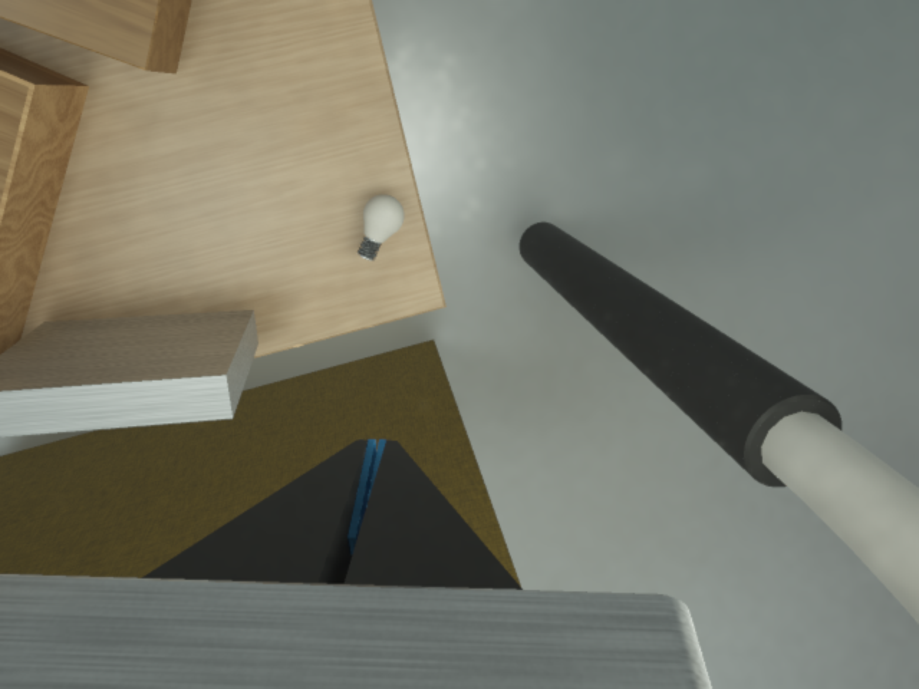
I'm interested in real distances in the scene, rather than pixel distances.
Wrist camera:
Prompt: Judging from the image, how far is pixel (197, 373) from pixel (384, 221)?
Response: 5.8 inches.

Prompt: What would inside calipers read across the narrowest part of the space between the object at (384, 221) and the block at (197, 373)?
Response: 3.3 inches.

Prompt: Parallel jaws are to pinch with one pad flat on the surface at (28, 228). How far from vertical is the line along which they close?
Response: 90 deg.

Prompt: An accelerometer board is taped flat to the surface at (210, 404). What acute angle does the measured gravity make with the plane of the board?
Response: 90 deg.

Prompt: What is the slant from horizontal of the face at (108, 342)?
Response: 90 deg.

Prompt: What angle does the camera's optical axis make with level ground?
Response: 67 deg.

